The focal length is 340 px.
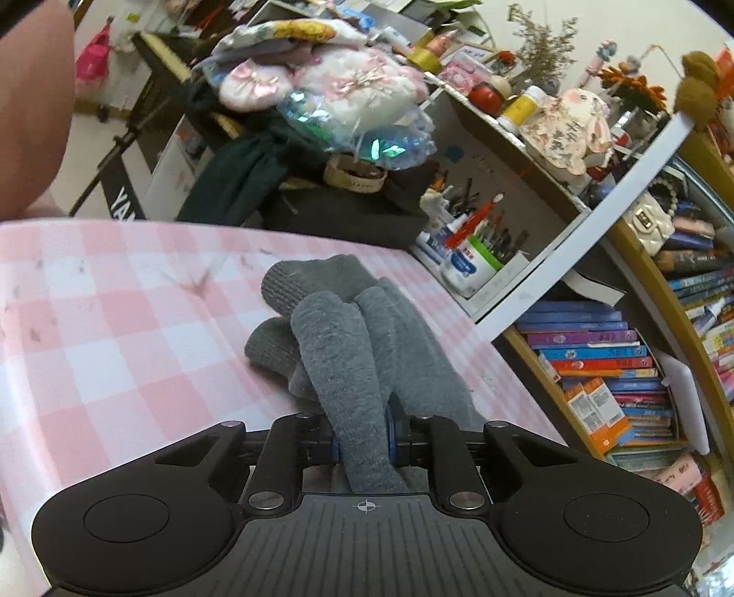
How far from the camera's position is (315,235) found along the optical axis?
0.370m

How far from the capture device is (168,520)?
0.047 meters

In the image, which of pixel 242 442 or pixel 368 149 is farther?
pixel 368 149

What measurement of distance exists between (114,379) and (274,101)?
13.89 inches

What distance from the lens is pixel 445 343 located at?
387 mm

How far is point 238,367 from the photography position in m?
0.156

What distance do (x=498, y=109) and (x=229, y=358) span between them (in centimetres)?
65.0

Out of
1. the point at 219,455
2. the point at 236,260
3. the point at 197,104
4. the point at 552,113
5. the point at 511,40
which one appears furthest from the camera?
the point at 511,40

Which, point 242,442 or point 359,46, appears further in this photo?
point 359,46

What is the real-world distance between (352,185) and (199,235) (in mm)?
266

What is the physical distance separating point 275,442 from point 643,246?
610 millimetres

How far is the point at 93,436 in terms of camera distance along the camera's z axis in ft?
0.272

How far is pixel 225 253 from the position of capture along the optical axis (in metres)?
0.210

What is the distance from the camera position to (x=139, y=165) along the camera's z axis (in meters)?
1.303

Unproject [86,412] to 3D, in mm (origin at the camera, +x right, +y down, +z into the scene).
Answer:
(-98, 33, 86)

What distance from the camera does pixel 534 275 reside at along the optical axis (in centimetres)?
50.0

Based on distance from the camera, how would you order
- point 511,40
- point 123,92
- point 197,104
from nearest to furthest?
1. point 197,104
2. point 511,40
3. point 123,92

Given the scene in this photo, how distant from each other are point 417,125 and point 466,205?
0.289 m

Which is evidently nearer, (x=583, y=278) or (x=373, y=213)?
(x=373, y=213)

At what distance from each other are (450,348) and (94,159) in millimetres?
1763

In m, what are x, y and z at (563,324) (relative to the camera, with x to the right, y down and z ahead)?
(0.361, 0.014, 0.561)

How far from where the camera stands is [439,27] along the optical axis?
2.331ft

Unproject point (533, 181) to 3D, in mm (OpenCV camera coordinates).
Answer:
(359, -295, 642)
